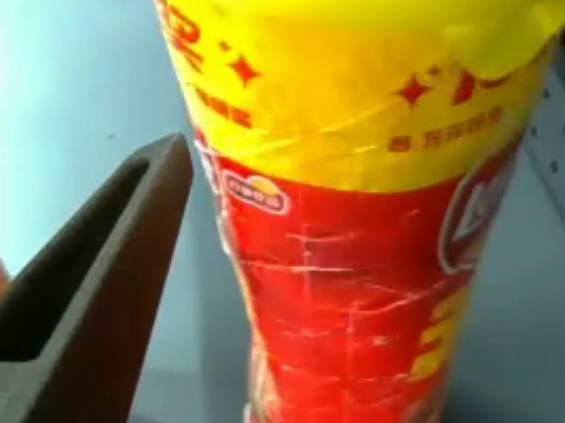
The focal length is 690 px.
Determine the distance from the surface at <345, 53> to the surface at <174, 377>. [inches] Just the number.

8.4

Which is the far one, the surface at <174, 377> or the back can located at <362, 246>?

surface at <174, 377>

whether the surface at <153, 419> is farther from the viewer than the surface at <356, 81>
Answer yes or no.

Yes.

